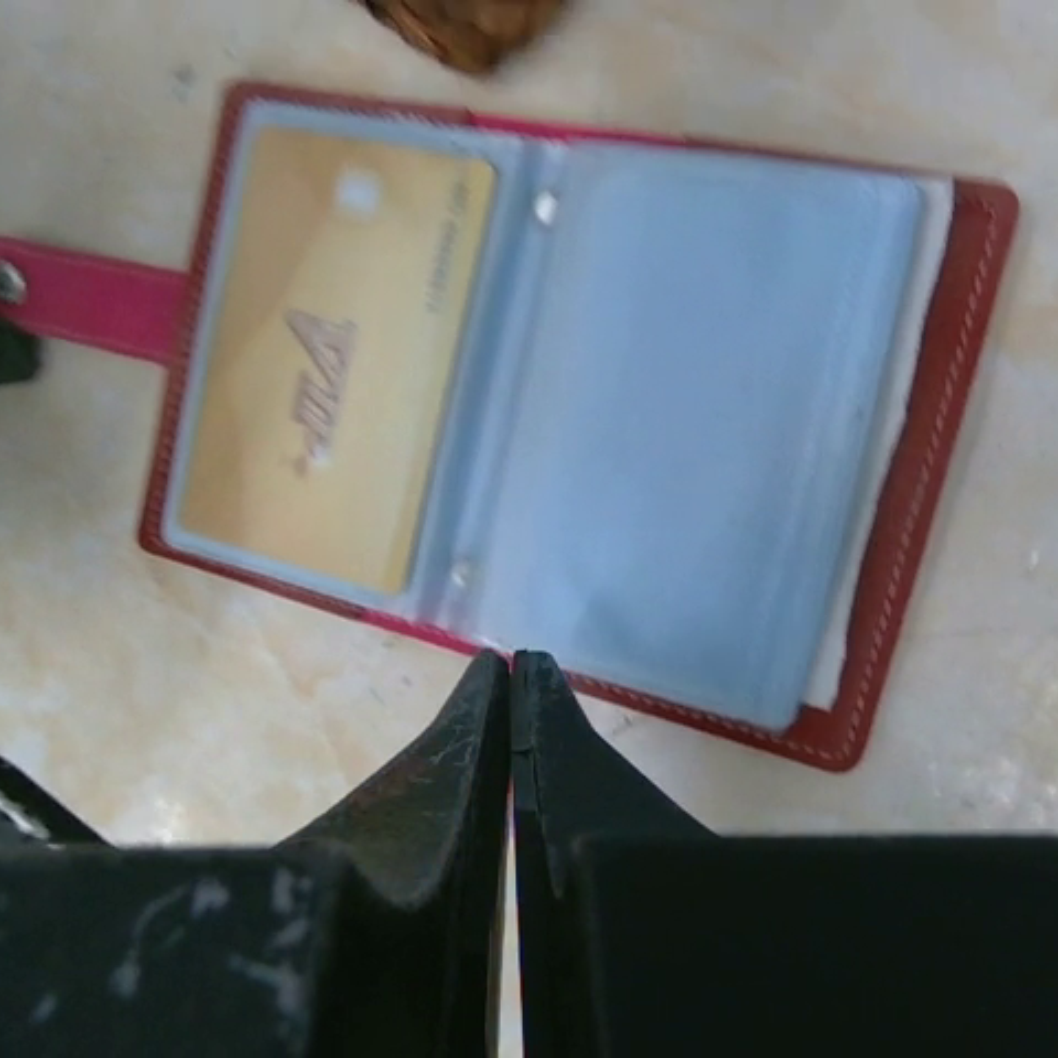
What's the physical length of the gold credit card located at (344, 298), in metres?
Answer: 0.09 metres.
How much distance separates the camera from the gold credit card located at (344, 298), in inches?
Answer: 7 inches.
